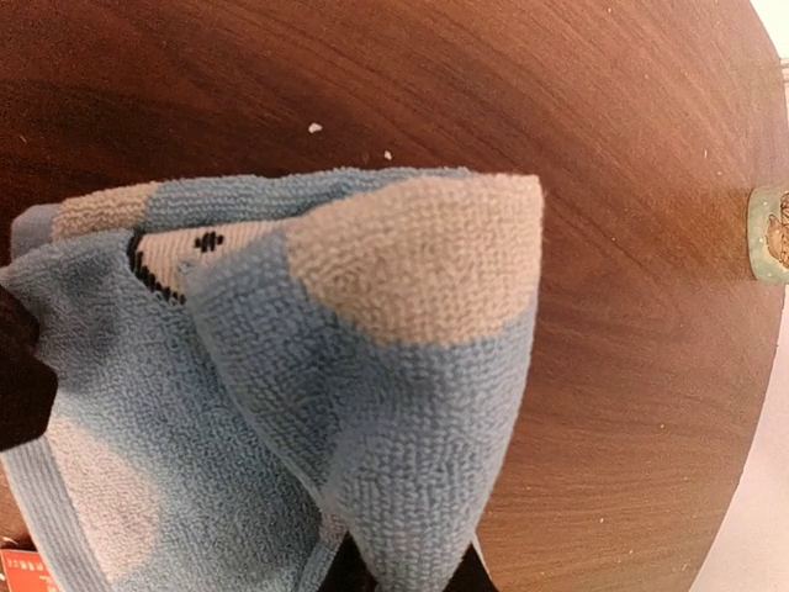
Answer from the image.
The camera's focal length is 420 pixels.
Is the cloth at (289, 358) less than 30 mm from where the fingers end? no
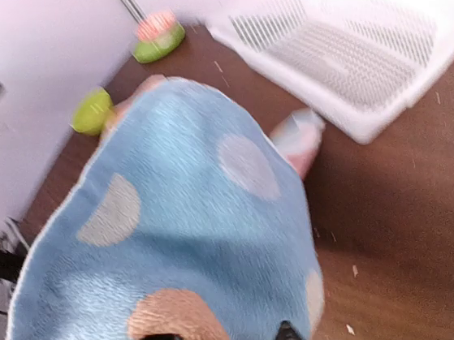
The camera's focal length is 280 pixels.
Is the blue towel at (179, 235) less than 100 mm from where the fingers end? yes
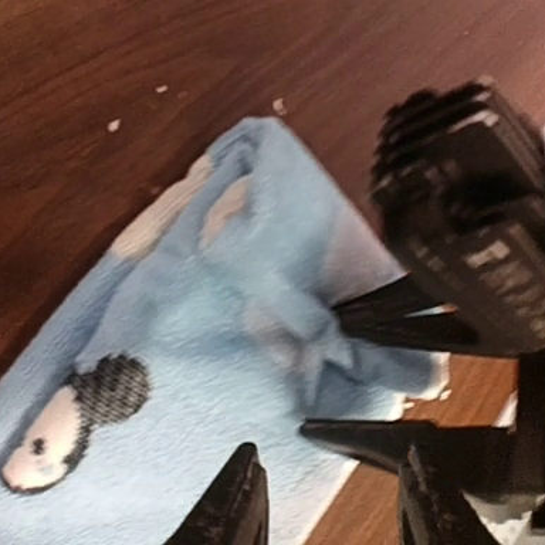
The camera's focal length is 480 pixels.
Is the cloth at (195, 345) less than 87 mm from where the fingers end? yes
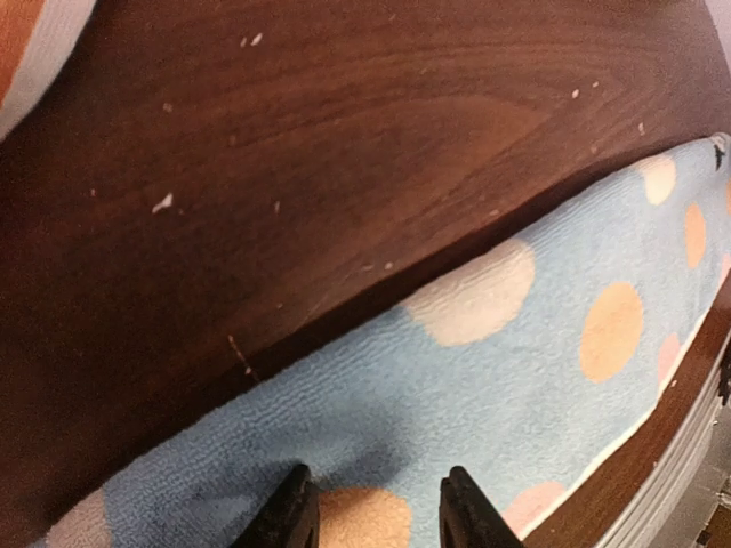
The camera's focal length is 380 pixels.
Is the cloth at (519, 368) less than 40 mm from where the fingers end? no
